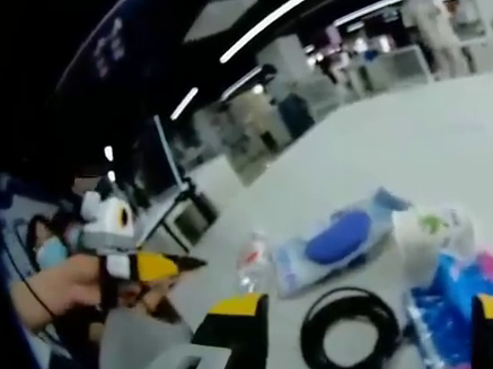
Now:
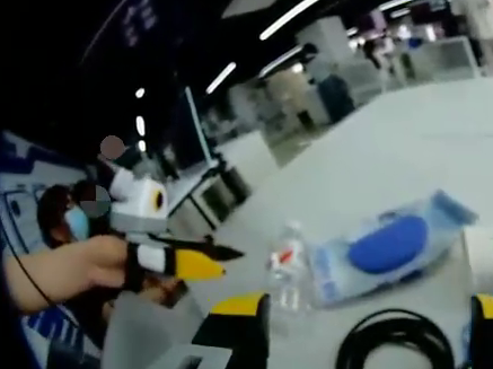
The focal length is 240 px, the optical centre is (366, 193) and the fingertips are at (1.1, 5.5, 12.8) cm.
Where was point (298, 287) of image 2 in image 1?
[264, 280]
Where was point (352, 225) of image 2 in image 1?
[308, 225]
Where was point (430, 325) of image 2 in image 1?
[376, 299]
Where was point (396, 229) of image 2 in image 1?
[343, 225]
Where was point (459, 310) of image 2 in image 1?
[398, 283]
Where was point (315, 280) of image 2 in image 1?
[278, 274]
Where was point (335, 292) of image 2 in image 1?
[295, 282]
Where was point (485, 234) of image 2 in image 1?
[411, 214]
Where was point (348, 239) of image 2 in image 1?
[304, 238]
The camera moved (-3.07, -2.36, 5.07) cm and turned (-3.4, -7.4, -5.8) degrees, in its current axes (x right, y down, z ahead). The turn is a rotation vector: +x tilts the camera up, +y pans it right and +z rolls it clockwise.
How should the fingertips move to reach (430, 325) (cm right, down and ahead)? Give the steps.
Same point in image 1: (376, 299)
Lens distortion: too large to triangulate
Estimated depth ≈ 19.4 cm
Right of the camera ≈ 6.0 cm
Down from the camera ≈ 12.3 cm
From the fingertips = (right, down, depth) - fingertips = (6.0, 12.3, 19.4) - (1.1, 5.5, 12.8) = (4.9, 6.8, 6.6) cm
Is that point where the fingertips would close? no
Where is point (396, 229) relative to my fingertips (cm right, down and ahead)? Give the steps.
Same point in image 1: (343, 225)
Lens distortion: small
Without the rotation = (343, 225) rotated by (3.4, 7.4, 5.8) degrees = (372, 210)
Parallax in x = 372 - 396 = -24 px
Pixels from centre = 372 - 366 = 6 px
Depth = (focal length · move right - pixels from centre · move ahead) / parallax = (240 · (-3.07) - 6 · 5.07) / (-24) = (-736.8 - 30.42) / (-24) = -767.22 / (-24) = 32.0 cm
Right of the camera = (x - centre x) · depth / focal length = (396 - 366) · 32.0 / 240 = 4.0 cm
Down from the camera = (y - centre y) · depth / focal length = (229 - 193) · 32.0 / 240 = 4.8 cm
From the fingertips = (right, down, depth) - fingertips = (4.0, 4.8, 32.0) - (1.1, 5.5, 12.8) = (2.9, -0.7, 19.2) cm
Is that point where the fingertips would close? no
